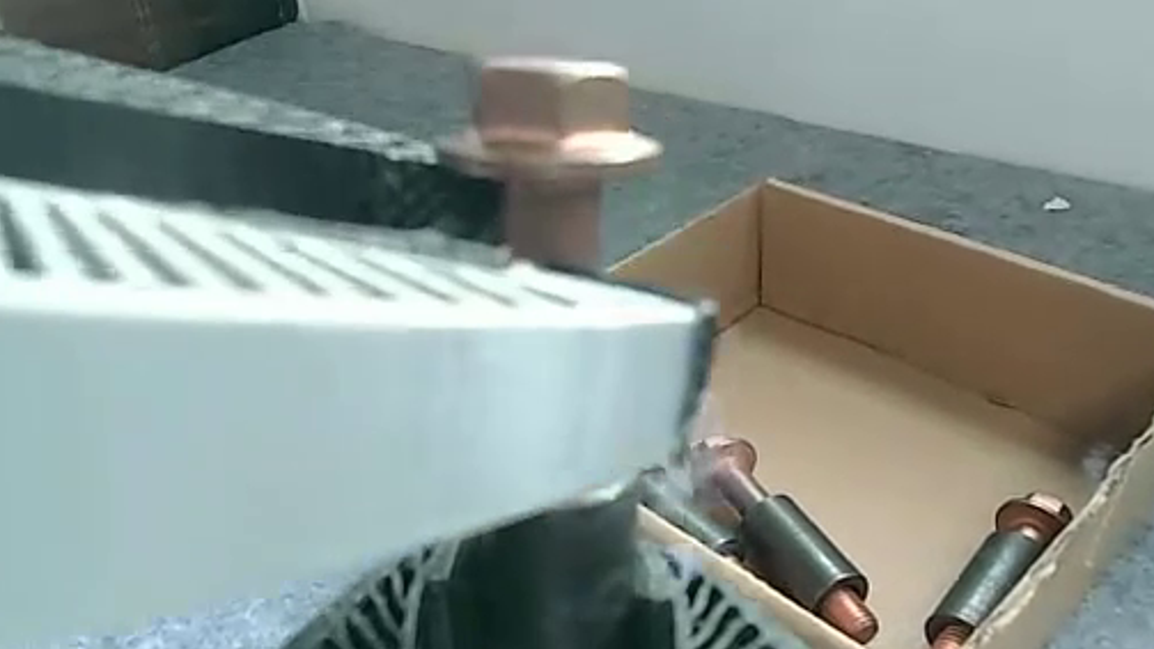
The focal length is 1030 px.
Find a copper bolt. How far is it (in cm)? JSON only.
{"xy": [549, 131], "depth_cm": 10.2}
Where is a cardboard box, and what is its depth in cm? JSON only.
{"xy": [916, 377], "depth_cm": 34.2}
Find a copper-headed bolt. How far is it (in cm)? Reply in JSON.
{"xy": [783, 542], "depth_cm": 26.6}
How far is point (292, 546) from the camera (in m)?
0.061
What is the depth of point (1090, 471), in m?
0.301
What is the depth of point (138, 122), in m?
0.093
